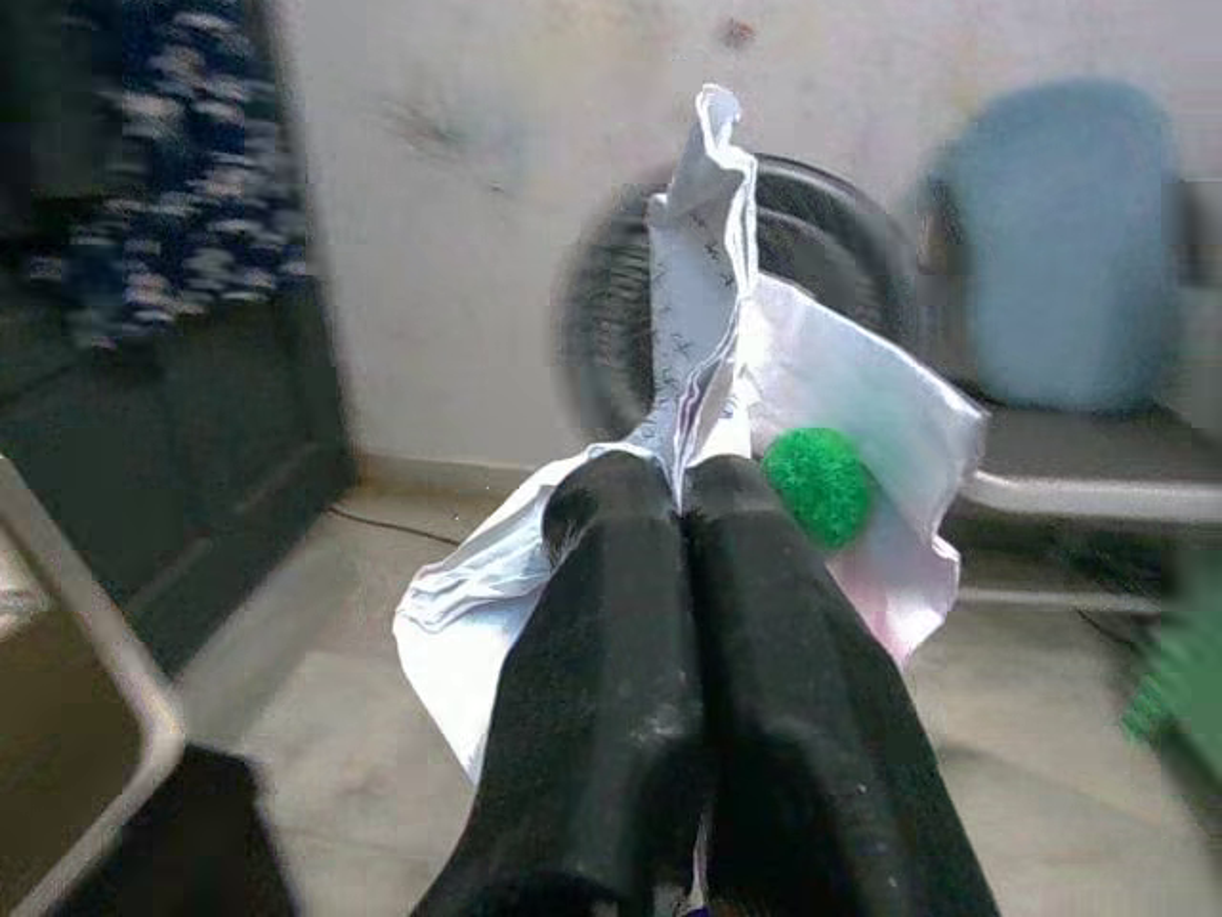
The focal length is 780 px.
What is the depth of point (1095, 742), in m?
1.031
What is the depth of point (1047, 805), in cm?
95.3
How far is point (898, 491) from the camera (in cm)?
11.6
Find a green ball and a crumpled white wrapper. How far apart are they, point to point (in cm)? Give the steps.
Green ball: pixel (820, 482), depth ≈ 11.5 cm
Crumpled white wrapper: pixel (764, 383), depth ≈ 12.4 cm
Offset across the image ≈ 1.7 cm
Depth offset = 12.4 - 11.5 = 0.9 cm
Straight-line distance = √(offset across the image² + depth offset²) = √(1.7² + 0.9²) = 1.9 cm
